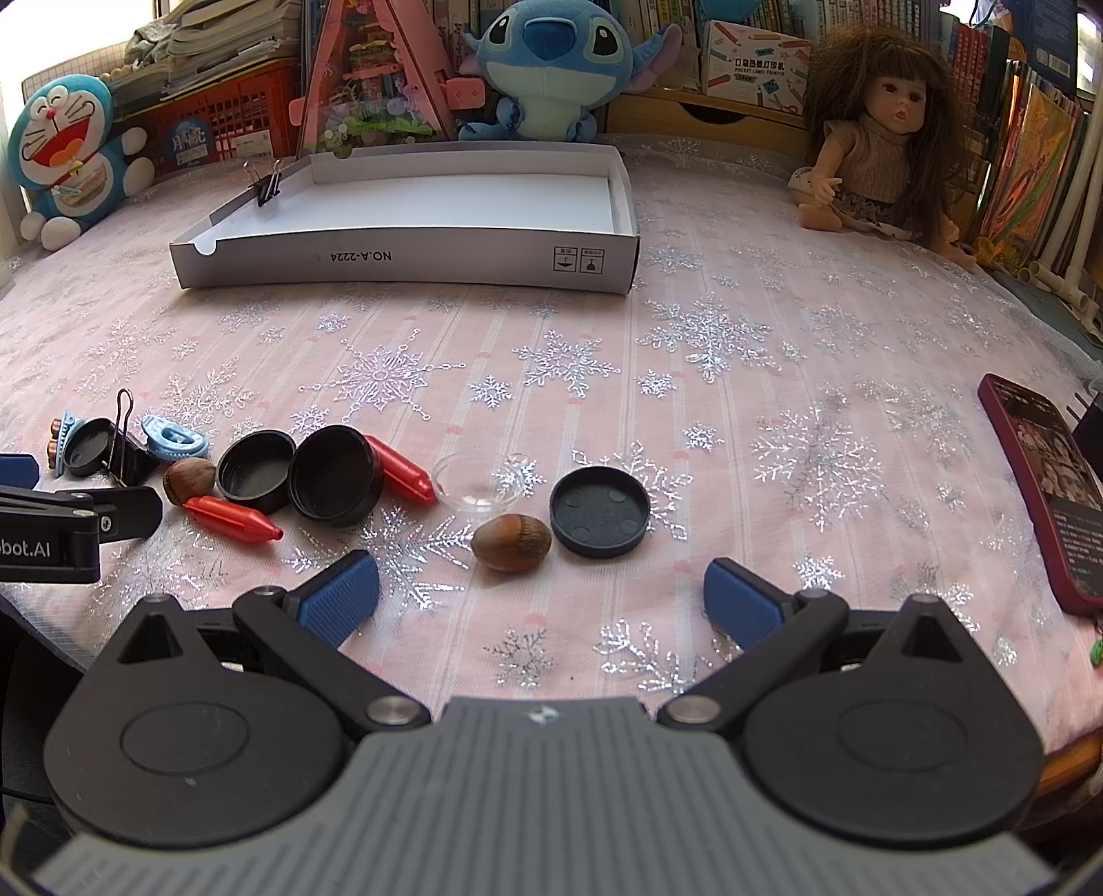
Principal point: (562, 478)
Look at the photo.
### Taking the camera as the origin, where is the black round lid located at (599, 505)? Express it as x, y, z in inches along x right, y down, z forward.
[0.7, 0.9, 6.7]

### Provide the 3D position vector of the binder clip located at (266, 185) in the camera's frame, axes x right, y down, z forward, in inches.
[-9.4, -8.5, 13.8]

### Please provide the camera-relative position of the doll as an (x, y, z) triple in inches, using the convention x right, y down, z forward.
[12.4, -12.4, 12.9]

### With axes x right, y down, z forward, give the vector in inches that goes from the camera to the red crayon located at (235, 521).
[-4.0, 1.1, 5.7]

